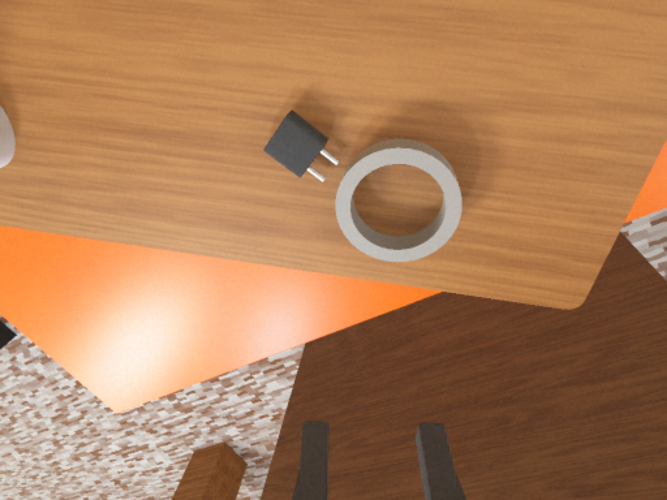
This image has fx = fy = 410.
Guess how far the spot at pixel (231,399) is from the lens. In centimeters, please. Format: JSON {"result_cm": 184.6}
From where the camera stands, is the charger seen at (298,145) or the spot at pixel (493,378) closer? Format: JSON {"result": "charger seen at (298,145)"}
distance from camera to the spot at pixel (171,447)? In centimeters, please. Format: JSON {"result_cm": 212.2}
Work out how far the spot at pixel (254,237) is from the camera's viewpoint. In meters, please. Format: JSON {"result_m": 0.395}
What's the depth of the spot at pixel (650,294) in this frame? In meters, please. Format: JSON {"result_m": 0.653}
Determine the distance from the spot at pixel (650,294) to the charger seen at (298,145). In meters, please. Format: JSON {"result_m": 0.641}
